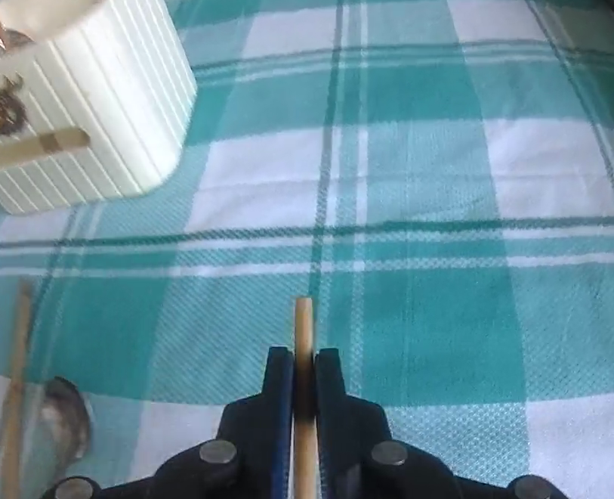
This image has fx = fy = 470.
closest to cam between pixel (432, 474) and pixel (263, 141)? Pixel (432, 474).
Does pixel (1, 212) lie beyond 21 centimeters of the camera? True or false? True.
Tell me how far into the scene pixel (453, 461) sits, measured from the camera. 17.3 centimeters.
